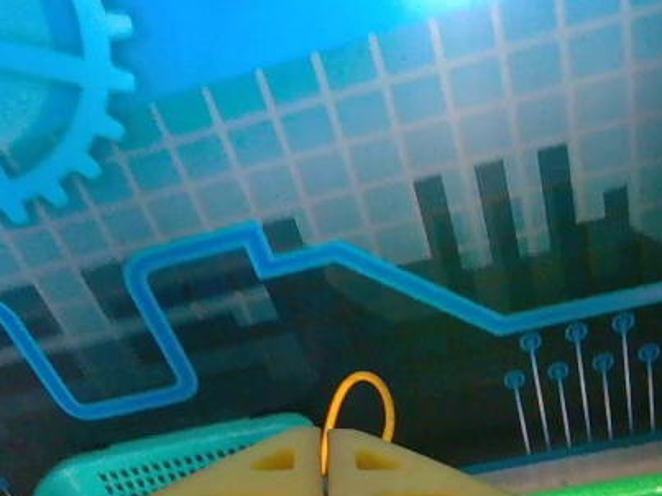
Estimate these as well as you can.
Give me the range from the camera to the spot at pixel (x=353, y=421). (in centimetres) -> 58.0 centimetres
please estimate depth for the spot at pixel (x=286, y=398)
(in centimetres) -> 56.4 centimetres
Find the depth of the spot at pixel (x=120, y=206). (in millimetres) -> 460 millimetres
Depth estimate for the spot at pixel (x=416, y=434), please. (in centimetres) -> 58.8 centimetres
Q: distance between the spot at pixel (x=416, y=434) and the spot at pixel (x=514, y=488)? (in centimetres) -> 10.0 centimetres
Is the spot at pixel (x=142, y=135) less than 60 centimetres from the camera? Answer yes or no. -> Yes
